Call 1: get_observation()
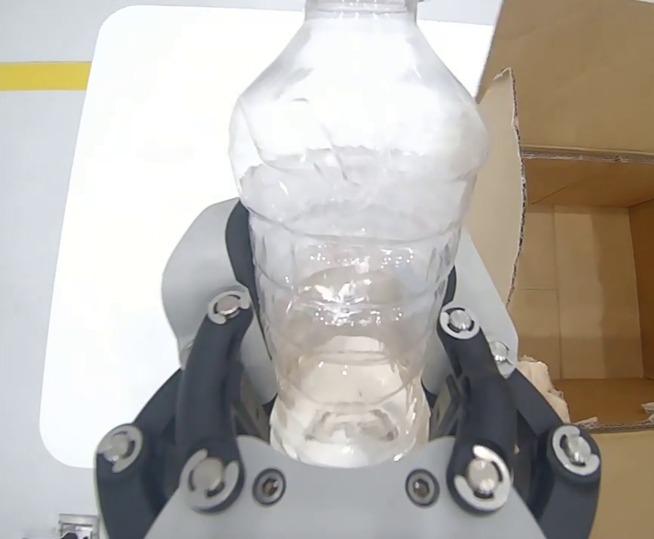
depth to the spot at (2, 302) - 40.0 in.
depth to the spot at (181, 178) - 17.7 in.
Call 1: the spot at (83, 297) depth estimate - 17.3 in.
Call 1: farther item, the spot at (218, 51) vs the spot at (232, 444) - The spot at (218, 51).
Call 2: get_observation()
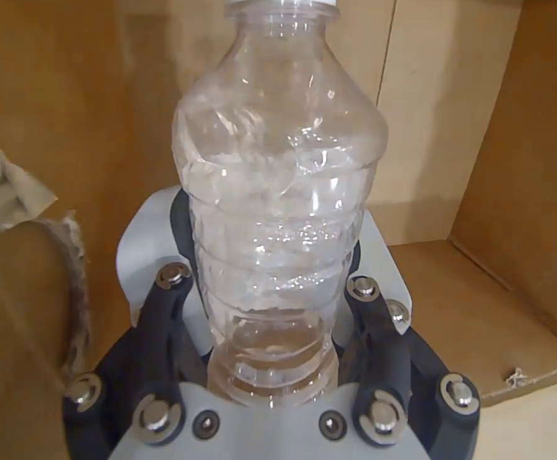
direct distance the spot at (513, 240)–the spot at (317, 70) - 9.9 in.
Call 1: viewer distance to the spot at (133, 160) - 17.7 in.
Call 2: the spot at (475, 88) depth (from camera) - 9.3 in.
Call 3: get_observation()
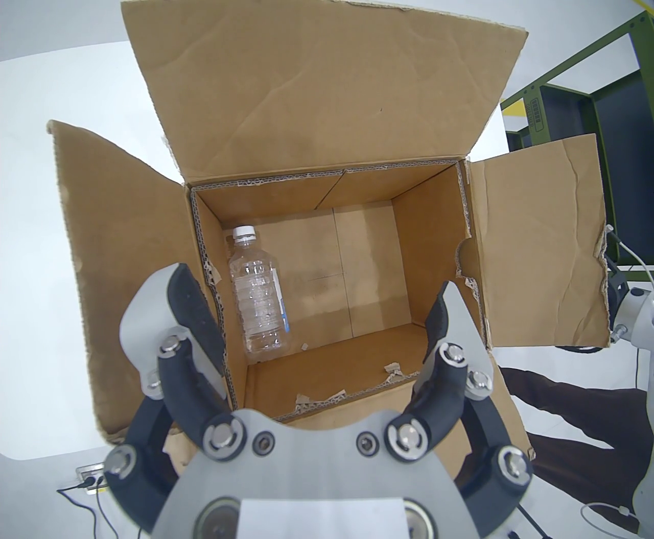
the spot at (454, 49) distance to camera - 7.0 in.
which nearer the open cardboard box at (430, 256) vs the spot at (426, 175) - The spot at (426, 175).
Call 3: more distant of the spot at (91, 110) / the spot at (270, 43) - The spot at (91, 110).
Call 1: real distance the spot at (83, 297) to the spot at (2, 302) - 33.2 in.
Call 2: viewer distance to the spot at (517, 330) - 8.7 in.
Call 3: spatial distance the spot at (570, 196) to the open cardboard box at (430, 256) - 6.6 in.
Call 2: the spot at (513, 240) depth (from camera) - 9.4 in.
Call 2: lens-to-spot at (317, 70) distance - 2.9 in.
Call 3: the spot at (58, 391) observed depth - 12.5 in.
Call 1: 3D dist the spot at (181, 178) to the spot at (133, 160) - 2.6 in.
